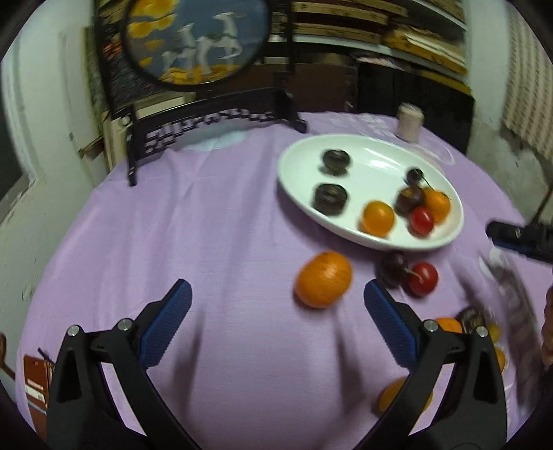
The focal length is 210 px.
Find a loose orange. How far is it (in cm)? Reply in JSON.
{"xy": [323, 279], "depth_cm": 13.8}
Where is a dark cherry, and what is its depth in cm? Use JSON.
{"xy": [392, 273], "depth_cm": 15.5}
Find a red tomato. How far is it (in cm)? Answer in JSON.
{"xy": [422, 279], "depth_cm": 14.4}
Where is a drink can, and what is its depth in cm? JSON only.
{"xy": [410, 121], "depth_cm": 39.4}
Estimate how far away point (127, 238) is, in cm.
21.8
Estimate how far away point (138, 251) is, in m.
0.203
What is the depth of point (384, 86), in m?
0.856
